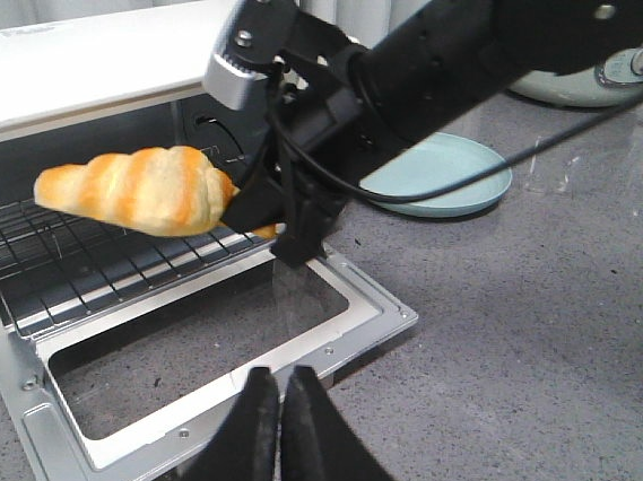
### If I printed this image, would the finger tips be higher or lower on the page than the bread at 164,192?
Lower.

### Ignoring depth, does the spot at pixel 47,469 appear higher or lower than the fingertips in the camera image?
Lower.

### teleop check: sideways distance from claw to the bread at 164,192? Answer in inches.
Left: 2.8 inches.

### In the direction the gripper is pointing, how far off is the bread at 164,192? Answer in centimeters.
About 24.6 centimeters.

